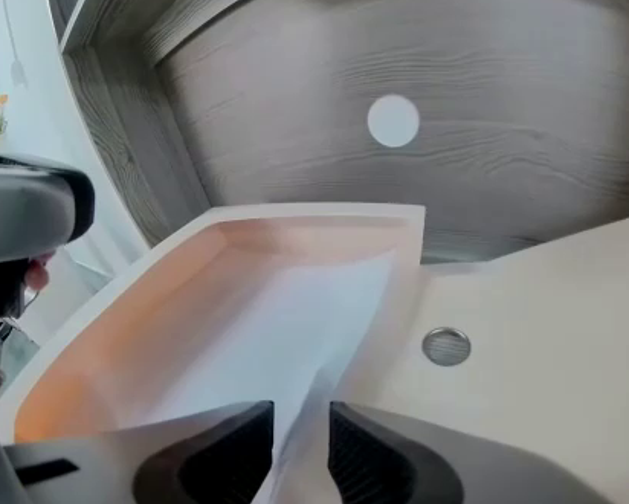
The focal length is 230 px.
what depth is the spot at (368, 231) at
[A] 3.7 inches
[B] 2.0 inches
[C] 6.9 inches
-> [C]
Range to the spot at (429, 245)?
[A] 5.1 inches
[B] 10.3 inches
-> [B]
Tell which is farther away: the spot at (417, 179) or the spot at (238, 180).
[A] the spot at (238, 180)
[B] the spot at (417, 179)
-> [A]
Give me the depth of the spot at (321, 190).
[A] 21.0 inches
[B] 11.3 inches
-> [B]
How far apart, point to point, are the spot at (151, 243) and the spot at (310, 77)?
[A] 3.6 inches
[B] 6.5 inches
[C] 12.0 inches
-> [C]
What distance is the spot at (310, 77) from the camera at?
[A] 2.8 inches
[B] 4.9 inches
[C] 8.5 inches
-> [C]
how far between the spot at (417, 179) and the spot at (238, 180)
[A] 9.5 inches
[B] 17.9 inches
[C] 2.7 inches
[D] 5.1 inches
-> [A]
